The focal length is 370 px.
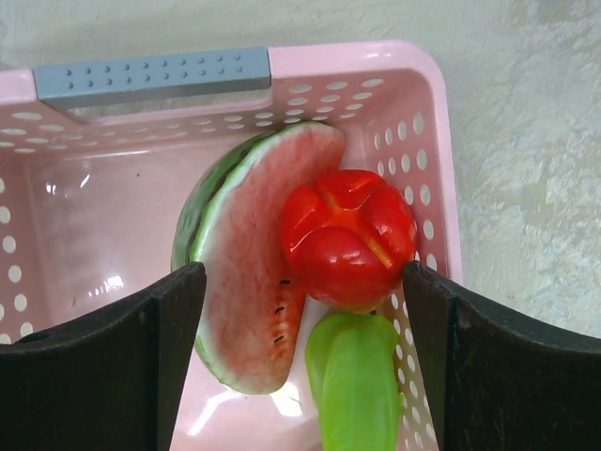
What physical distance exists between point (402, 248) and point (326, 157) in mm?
63

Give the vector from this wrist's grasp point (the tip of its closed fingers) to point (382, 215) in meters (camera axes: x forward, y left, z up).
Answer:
(0.003, -0.033, 0.022)

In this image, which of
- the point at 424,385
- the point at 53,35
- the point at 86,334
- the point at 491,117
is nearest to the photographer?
the point at 86,334

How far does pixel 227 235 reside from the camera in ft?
0.509

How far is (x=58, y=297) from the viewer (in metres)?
0.204

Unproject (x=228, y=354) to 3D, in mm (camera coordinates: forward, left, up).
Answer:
(168, 36, -57)

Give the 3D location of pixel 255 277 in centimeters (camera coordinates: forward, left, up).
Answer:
(17.1, 2.4, -2.2)

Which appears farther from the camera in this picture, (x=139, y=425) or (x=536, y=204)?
(x=536, y=204)

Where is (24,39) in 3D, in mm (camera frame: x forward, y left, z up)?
(192, 148, 100)

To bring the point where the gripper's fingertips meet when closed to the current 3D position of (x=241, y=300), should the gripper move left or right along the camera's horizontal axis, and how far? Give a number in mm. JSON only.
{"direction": "left", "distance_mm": 28}

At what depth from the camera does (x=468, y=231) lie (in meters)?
0.233

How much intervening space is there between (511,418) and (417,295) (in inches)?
2.40

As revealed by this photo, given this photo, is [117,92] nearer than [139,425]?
No

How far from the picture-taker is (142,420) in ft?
0.301

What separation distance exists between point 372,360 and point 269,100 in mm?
127

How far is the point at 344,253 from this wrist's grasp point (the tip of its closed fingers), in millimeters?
18

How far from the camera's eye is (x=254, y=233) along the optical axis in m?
0.165

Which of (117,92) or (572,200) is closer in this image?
(117,92)

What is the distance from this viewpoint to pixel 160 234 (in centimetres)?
20.7

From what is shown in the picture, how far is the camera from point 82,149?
190 mm

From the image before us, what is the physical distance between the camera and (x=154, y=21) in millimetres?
199

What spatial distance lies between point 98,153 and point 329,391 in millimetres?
173

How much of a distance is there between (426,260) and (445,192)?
3.3cm

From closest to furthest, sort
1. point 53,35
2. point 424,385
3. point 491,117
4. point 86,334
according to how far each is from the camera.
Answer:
point 86,334
point 424,385
point 53,35
point 491,117

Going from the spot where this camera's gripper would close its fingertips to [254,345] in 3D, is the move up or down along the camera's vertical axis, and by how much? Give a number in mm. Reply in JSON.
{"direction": "down", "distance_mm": 40}

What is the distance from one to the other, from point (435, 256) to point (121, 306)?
0.119 m

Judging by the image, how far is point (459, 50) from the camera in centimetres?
22.1
